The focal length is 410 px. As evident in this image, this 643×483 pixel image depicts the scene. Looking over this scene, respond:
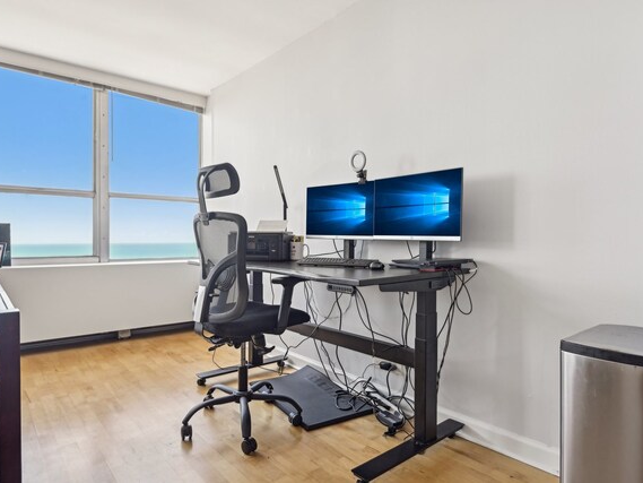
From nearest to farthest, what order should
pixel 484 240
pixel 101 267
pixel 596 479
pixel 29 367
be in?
1. pixel 596 479
2. pixel 484 240
3. pixel 29 367
4. pixel 101 267

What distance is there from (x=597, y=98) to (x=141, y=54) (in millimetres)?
3370

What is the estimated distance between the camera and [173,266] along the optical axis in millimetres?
4079

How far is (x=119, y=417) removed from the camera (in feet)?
7.34

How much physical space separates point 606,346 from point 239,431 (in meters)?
1.70

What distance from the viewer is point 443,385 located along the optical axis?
2.23m

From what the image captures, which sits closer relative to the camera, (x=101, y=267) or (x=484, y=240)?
(x=484, y=240)

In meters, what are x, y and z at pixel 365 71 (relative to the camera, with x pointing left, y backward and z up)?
(-0.28, -2.64, 1.09)

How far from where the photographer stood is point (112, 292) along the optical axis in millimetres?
3714

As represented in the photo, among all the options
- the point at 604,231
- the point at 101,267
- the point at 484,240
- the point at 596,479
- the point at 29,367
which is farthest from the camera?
the point at 101,267

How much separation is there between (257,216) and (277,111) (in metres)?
0.92

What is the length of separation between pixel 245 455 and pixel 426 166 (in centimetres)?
174

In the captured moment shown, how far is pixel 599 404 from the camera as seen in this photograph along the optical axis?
1284 millimetres

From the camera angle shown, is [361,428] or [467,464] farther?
[361,428]

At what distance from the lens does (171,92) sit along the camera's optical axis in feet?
14.0

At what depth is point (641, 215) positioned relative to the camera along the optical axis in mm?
1591

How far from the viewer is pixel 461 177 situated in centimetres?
191

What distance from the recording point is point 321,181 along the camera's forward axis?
2.97 meters

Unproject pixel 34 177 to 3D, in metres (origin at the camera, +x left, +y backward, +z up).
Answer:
(2.55, -3.55, 0.57)

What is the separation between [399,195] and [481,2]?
40.6 inches

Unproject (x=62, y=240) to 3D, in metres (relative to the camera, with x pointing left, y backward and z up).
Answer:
(2.40, -3.71, 0.01)

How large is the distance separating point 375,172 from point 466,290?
0.91 metres
